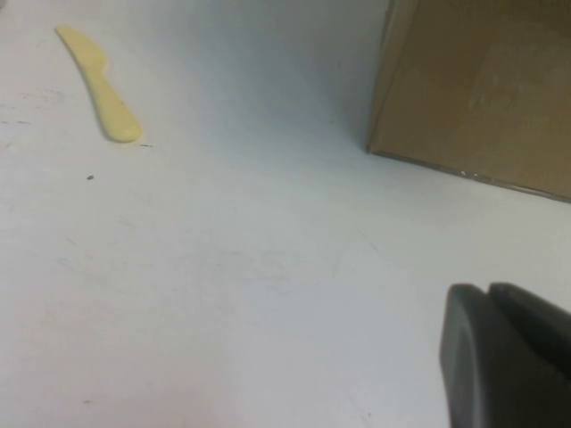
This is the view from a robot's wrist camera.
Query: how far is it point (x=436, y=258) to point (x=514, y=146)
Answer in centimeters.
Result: Approximately 10.0 cm.
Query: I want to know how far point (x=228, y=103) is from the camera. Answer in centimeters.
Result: It's 40.7 cm away.
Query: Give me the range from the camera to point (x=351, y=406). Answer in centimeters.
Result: 23.7 cm, roughly.
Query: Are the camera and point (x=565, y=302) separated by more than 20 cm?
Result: yep
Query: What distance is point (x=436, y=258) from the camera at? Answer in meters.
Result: 0.316 m.
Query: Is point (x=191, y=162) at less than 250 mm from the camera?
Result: nope
